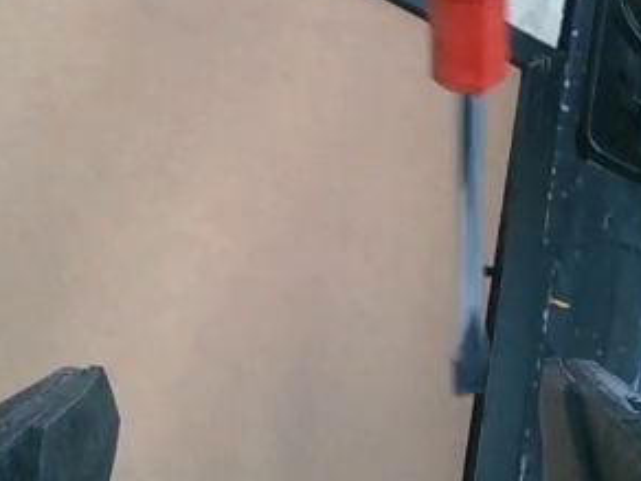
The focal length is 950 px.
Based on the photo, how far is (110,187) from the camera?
320 mm

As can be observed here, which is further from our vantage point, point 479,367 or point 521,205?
point 521,205

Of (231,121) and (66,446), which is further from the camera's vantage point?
(231,121)

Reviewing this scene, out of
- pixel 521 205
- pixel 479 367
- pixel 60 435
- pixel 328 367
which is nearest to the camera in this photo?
pixel 60 435

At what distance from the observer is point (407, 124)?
1.269ft

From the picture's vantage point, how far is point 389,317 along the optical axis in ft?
1.152

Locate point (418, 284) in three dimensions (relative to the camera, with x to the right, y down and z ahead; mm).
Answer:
(38, 17, 362)

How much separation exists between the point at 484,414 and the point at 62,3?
0.694 feet

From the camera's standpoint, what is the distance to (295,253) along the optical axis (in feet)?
1.122

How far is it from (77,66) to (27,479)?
23.5cm

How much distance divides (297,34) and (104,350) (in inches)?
5.96

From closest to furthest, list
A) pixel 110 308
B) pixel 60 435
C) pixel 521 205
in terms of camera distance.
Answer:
pixel 60 435
pixel 110 308
pixel 521 205

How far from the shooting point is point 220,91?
0.351m

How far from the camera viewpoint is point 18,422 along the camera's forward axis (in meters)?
0.117

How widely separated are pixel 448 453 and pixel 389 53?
165 mm

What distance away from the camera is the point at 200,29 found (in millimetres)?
356

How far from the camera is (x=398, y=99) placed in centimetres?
38.8

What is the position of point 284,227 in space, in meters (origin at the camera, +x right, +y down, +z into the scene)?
(-0.013, -0.005, 0.343)

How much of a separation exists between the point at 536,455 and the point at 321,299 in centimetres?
11.2

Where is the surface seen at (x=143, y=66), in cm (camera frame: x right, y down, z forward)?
(-6.3, -6.2, 34.0)

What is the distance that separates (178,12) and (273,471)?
0.561ft

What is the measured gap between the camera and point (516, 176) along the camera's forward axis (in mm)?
406

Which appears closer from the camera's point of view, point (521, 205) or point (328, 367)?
point (328, 367)
